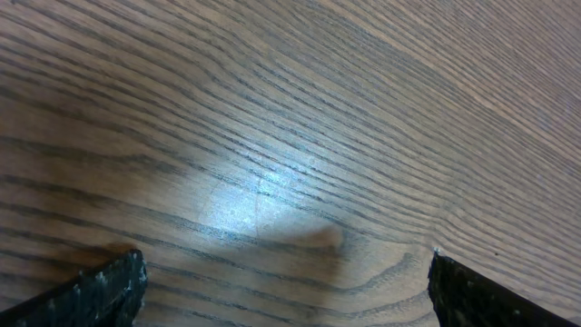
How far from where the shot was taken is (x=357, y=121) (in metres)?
0.134

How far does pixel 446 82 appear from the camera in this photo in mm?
155

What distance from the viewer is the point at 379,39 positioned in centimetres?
14.0

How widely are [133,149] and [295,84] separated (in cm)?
6.7

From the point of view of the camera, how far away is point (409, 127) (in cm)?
14.5

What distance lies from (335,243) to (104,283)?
8.5cm

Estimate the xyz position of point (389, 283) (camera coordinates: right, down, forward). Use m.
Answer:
(0.046, 0.056, 0.137)

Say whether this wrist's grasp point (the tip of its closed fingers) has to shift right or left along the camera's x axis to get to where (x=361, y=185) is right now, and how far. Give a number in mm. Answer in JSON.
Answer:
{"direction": "right", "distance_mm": 33}

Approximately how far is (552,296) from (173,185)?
0.226m

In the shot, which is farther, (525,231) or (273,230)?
(525,231)

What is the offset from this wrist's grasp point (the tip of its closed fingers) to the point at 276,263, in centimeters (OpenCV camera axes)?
(-0.5, 0.6, 2.2)

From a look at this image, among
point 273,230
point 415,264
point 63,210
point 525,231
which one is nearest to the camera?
point 63,210

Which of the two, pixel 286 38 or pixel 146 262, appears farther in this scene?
pixel 286 38

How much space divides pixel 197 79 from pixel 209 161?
0.031 m

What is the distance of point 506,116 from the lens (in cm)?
17.1

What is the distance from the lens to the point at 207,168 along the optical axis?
11.0cm

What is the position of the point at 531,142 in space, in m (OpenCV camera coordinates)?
(0.146, -0.013, 0.178)

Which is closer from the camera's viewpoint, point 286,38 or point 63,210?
point 63,210

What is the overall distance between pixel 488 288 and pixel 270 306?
0.252 feet

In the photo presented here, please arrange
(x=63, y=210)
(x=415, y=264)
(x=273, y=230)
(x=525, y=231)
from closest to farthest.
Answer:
(x=63, y=210) → (x=273, y=230) → (x=415, y=264) → (x=525, y=231)

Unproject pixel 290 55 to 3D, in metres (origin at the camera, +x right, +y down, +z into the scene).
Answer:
(0.000, -0.045, 0.124)

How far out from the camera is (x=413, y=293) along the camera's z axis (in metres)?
0.141

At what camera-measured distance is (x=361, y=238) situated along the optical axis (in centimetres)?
13.2

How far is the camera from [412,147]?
145 millimetres

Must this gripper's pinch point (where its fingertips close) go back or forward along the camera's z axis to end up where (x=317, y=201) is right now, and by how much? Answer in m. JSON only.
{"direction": "forward", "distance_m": 0.030}

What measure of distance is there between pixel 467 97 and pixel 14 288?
0.678 ft

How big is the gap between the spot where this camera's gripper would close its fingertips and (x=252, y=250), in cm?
2.4
